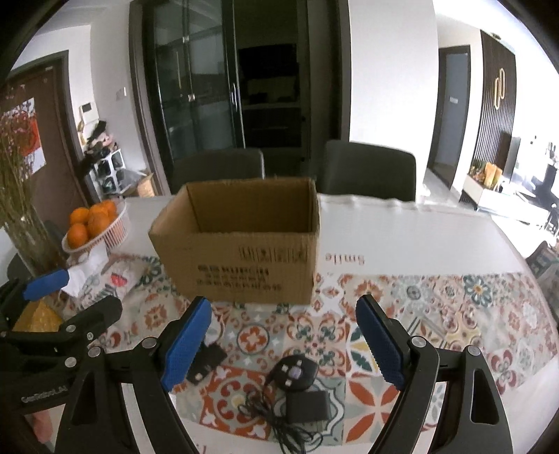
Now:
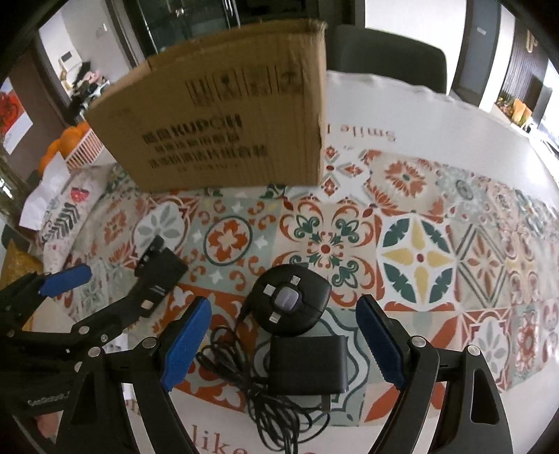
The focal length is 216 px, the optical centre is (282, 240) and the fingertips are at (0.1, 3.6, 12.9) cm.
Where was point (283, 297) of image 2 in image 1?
[292, 371]
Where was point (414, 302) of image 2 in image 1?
[371, 371]
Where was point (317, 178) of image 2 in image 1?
[309, 301]
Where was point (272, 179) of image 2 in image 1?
[281, 300]
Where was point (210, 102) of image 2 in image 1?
[252, 260]
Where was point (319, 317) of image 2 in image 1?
[312, 383]
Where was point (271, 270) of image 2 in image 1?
[284, 358]
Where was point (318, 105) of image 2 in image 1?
[313, 268]
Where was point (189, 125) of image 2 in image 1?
[234, 268]
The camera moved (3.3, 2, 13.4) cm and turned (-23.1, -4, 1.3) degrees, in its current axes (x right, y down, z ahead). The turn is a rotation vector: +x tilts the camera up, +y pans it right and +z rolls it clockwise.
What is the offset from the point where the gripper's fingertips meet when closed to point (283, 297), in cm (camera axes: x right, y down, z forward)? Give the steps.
Same point in image 1: (292, 371)
Lens distortion: too large to triangulate
Depth by eye ≈ 14.5 cm
Right of the camera = (x - centre x) × depth / focal length = (283 - 282) × 14.5 / 216 = 0.1 cm
Down from the camera = (y - centre y) × depth / focal length = (297 - 240) × 14.5 / 216 = 3.8 cm
Offset = (right, down, depth) - fingertips = (0.1, 3.8, 14.5) - (0.1, 3.6, 12.9) = (0.0, 0.2, 1.6) cm
Between the fingers? maybe
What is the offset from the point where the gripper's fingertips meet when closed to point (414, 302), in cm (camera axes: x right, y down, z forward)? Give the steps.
Same point in image 1: (371, 371)
Lens distortion: noticeable, but triangulation still works here
With the camera's turn undone = (371, 371) rotated by (23.1, 4, -1.3) degrees = (377, 271)
Parallax in x = 377 - 414 = -37 px
Pixels from centre = 377 - 282 = 95 px
Depth = (focal length × move right - pixels from centre × move ahead) / parallax = (216 × 3.3 - 95 × 13.4) / (-37) = (712.8 - 1273) / (-37) = -560.2 / (-37) = 15.1 cm
Right of the camera ≈ 11.0 cm
Down from the camera ≈ 5.2 cm
Offset = (right, down, depth) - fingertips = (11.0, 5.2, 15.1) - (0.1, 3.6, 12.9) = (10.9, 1.6, 2.2) cm
Between the fingers? no
